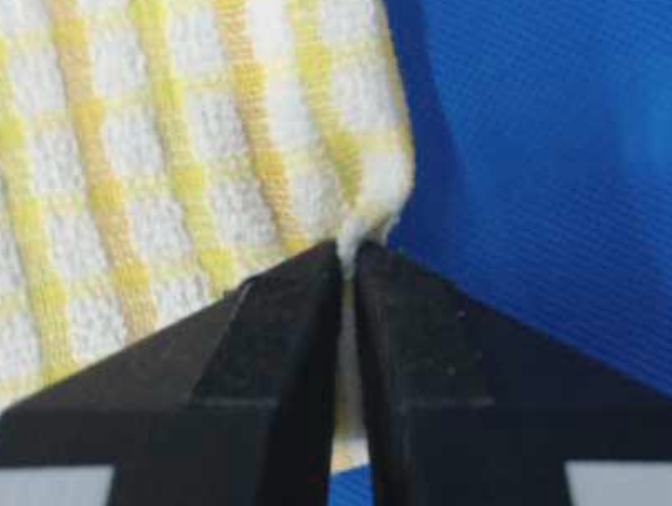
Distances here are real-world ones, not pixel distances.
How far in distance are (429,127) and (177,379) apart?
8.6 cm

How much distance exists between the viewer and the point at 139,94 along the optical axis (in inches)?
6.24

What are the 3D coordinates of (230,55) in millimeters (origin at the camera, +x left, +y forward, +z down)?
(15, 159, -29)

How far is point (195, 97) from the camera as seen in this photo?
0.520 ft

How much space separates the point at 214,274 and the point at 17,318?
29mm

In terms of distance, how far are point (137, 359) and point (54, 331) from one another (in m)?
0.06

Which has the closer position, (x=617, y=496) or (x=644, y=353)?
(x=617, y=496)

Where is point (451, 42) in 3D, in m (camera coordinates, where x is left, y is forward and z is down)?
(-0.018, 0.169, -0.033)

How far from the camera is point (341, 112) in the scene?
0.512ft

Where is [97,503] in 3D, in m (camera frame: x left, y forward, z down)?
(0.017, 0.078, 0.018)

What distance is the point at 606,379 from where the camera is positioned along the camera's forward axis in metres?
0.09

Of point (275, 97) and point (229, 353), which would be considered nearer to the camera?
point (229, 353)

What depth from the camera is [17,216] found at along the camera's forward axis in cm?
15.9

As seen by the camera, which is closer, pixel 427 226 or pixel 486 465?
pixel 486 465

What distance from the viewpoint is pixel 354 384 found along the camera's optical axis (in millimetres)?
146

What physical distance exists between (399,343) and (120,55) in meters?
0.07

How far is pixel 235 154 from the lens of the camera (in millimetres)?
157

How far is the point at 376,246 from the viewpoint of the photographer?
0.15 meters

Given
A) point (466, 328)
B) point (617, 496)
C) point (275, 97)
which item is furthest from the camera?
point (275, 97)

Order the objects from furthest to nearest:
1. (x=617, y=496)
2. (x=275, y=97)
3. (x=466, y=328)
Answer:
(x=275, y=97) → (x=466, y=328) → (x=617, y=496)

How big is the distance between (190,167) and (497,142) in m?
0.05

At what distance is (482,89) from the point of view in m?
0.17
